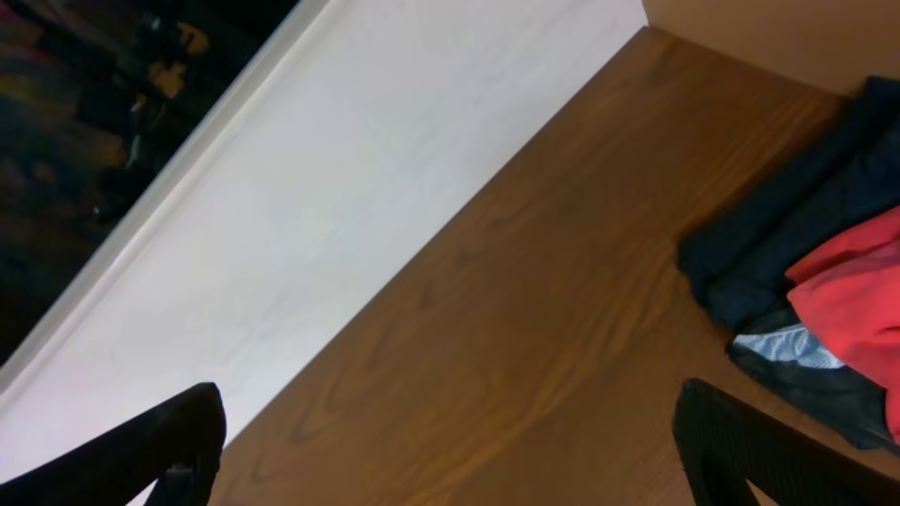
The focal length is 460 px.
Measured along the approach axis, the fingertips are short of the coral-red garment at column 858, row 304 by 0.218 m.
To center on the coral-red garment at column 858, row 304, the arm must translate right.
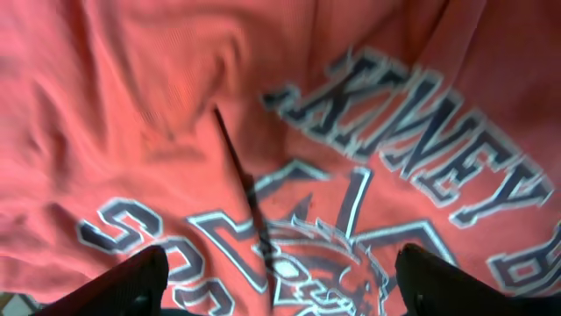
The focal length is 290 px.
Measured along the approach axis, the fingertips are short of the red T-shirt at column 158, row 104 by 0.032 m.
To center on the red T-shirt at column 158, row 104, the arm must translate left.
